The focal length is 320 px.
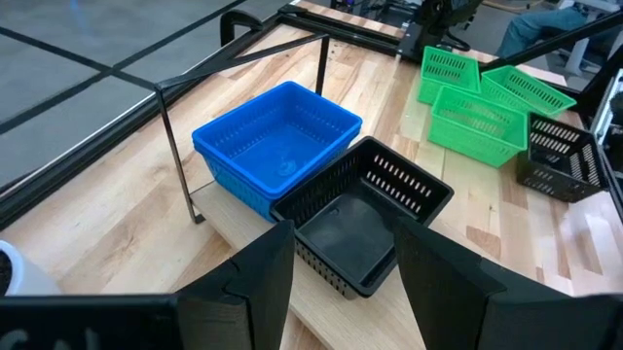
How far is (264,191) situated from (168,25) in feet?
8.841

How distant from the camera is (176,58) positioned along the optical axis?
213.7 cm

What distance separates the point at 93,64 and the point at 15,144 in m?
0.751

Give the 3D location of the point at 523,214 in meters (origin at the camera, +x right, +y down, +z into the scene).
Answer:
(0.307, 0.054, 0.461)

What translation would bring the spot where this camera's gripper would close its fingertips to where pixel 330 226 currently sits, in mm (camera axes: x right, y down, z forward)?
(7, 34, 236)

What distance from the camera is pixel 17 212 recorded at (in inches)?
13.59

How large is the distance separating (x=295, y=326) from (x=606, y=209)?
0.524 m

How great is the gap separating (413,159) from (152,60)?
2137mm

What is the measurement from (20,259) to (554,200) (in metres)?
0.660

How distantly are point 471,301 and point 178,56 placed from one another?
2453 mm

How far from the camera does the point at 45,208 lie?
35.9cm

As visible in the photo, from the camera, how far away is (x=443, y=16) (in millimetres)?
669

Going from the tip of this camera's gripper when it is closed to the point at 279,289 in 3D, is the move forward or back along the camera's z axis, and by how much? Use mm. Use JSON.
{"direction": "back", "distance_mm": 29}

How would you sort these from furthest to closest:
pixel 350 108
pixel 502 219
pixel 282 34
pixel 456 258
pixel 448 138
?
1. pixel 282 34
2. pixel 350 108
3. pixel 448 138
4. pixel 502 219
5. pixel 456 258

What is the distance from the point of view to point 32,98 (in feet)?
5.522

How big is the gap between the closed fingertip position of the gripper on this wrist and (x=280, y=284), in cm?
3.5

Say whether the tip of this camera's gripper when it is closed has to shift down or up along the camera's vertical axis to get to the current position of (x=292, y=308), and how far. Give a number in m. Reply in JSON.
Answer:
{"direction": "down", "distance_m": 0.099}

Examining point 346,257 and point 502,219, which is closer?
point 346,257

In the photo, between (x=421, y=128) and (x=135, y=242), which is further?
(x=421, y=128)

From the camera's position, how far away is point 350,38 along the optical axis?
2.511 feet

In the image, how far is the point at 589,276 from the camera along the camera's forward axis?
0.402 meters

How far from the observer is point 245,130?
369 millimetres

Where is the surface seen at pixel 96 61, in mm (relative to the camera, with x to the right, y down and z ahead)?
(-1386, -740, 1984)

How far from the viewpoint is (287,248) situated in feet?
0.288

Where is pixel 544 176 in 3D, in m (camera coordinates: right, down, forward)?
(0.349, -0.002, 0.475)

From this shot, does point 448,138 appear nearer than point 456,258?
No

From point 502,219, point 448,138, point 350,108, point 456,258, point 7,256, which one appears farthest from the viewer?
point 350,108
